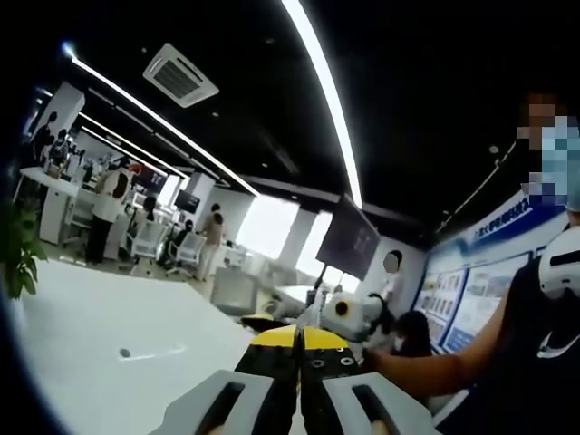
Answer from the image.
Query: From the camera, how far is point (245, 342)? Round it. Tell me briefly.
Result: Around 3 ft.
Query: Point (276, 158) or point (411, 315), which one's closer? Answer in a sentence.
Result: Point (411, 315) sits closer.
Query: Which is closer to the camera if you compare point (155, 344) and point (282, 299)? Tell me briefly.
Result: Looks like point (155, 344).
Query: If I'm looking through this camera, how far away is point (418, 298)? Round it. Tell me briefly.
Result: Estimated at 11 ft.
